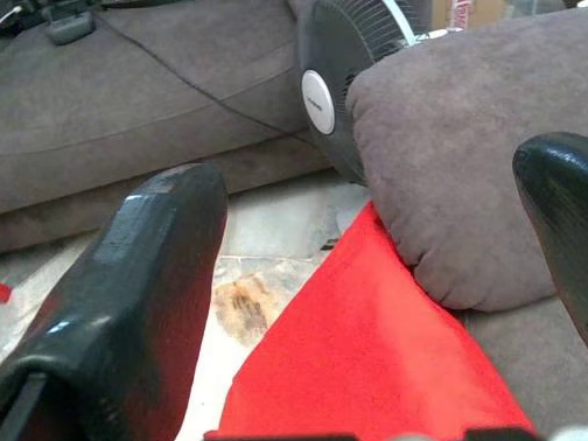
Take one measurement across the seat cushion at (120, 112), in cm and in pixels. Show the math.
Real size ≈ 30.4 cm
Endpoints: (97, 27), (137, 174)
Apparent size = √((137 − 97)² + (174 − 27)²) = 152 px
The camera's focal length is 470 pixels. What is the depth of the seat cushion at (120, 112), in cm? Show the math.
Depth = focal length × real size ÷ apparent size = 470 × 30.4 ÷ 152 = 94.0 cm
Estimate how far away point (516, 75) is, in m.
0.412
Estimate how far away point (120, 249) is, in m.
0.063
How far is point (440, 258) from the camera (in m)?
0.390
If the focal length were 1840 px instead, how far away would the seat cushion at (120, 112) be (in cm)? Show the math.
Depth = focal length × real size ÷ apparent size = 1840 × 30.4 ÷ 152 = 368.0 cm
